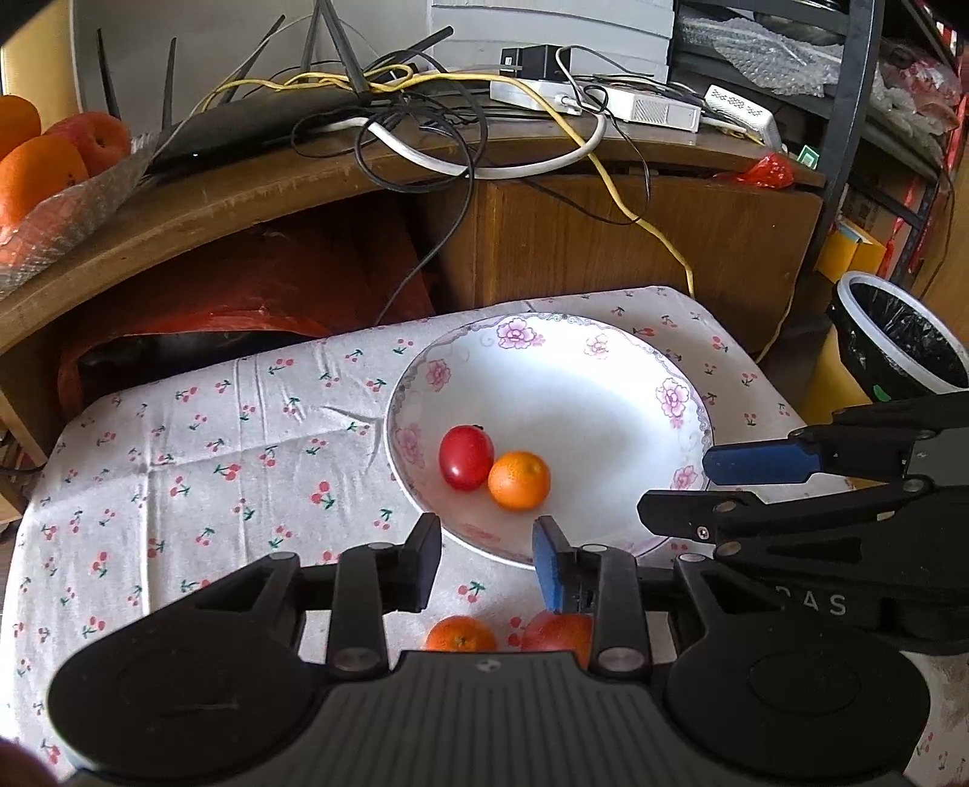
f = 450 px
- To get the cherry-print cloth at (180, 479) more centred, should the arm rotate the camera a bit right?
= no
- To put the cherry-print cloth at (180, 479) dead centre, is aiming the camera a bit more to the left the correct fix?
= yes
